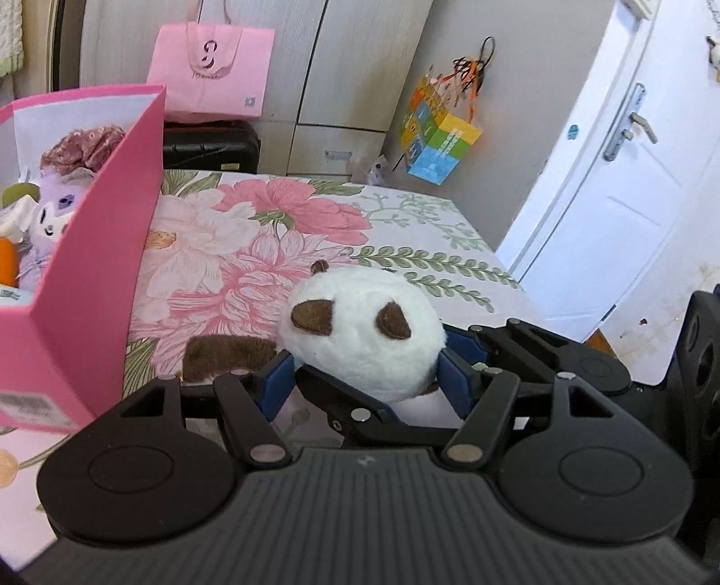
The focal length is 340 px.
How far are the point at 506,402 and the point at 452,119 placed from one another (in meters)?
0.743

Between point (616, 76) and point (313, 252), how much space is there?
712mm

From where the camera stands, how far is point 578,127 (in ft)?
1.746

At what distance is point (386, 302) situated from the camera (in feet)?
0.459

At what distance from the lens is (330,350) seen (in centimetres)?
13.2

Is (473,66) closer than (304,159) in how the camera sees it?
Yes

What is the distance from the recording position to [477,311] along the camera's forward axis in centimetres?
30.1

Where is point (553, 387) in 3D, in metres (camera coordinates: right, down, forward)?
(0.055, 0.032, 0.083)

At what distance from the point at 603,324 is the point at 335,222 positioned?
152.2cm

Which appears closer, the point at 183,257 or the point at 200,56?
the point at 183,257

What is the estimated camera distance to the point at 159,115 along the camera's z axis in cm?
23.5

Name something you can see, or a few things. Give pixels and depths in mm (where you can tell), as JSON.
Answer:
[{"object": "bed", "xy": [405, 234], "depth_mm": 363}, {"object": "purple plush", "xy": [54, 212]}, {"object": "panda plush", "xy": [360, 338], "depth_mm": 132}, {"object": "pink box", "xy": [90, 279], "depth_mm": 114}]

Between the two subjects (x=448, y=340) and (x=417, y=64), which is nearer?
(x=448, y=340)

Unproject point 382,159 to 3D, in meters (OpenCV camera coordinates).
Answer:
(0.065, -0.421, 1.132)

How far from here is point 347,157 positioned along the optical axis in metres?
1.143

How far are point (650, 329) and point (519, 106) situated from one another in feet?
3.893

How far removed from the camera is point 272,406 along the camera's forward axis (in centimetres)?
10.6

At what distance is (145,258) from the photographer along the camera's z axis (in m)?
0.228
